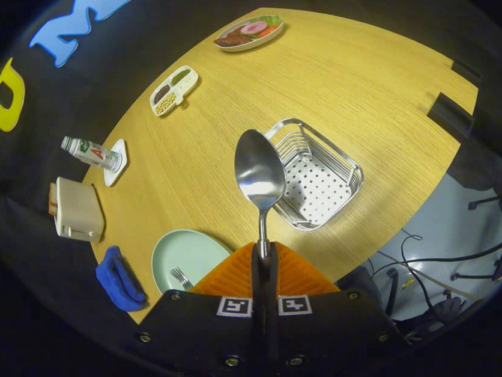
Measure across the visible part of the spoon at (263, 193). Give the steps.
True span ≈ 2.8 cm
Edge pixels: (247, 199), (285, 187)
Apparent span = √((285 − 247)² + (199 − 187)²) = 40 px
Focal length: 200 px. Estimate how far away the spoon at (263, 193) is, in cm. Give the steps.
Distance from the camera = focal length × true span / apparent span = 200 × 2.8 / 40 = 14.0 cm
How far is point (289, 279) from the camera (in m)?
0.089
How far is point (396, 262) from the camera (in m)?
0.705
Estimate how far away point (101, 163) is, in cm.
40.8
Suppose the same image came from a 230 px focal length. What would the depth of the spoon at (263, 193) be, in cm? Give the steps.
Distance from the camera = focal length × true span / apparent span = 230 × 2.8 / 40 = 16.1 cm
